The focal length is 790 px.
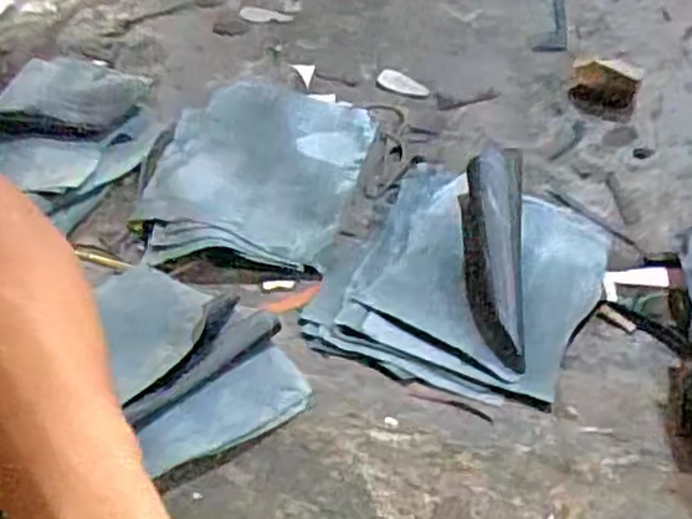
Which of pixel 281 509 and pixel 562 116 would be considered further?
pixel 562 116

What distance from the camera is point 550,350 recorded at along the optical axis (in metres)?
0.743

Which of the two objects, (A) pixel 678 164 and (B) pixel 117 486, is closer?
(B) pixel 117 486

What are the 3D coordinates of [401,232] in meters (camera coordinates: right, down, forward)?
(0.060, -0.029, 0.856)

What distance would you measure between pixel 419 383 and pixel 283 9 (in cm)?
64.4

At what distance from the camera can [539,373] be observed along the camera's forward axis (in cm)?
71.6

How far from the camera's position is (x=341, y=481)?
618mm

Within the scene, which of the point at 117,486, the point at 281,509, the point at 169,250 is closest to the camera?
the point at 117,486

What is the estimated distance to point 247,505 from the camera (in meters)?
0.604

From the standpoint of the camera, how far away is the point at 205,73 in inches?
40.70

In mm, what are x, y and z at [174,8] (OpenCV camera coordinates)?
(-242, -355, 1122)

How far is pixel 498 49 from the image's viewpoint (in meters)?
1.089

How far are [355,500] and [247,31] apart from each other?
2.279 ft

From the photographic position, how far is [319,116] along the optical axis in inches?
38.40

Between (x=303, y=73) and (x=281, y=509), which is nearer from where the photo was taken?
(x=281, y=509)

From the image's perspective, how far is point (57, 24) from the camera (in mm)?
1119

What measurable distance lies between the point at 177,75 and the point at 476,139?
40.0 cm

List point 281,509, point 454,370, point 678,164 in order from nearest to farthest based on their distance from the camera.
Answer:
point 281,509, point 454,370, point 678,164

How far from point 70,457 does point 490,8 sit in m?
0.998

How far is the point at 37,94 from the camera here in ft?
3.180

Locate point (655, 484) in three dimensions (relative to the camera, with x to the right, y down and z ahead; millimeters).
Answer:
(243, 177, 621)

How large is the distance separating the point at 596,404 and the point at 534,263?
0.168 metres

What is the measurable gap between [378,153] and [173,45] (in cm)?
34.2
